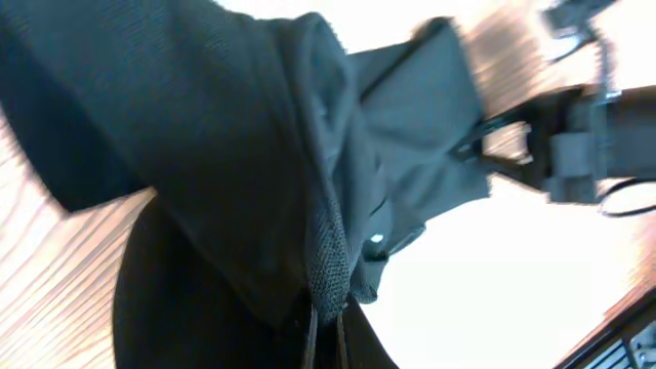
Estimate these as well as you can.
What's farther from the viewpoint: the black garment at (257, 154) or the surface at (614, 36)?
=> I think the surface at (614, 36).
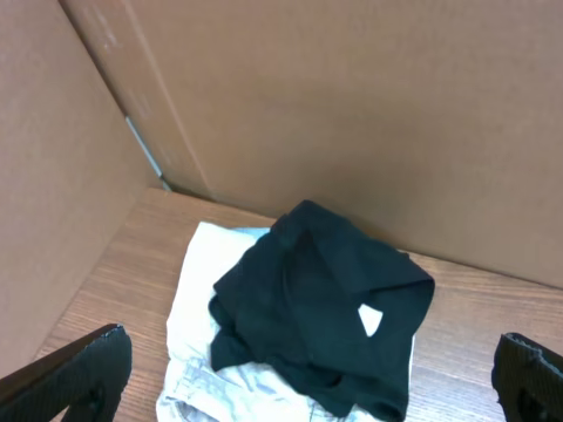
What's farther from the viewpoint: the beige garment at (190, 312) or the black garment at (319, 300)?
=> I think the beige garment.
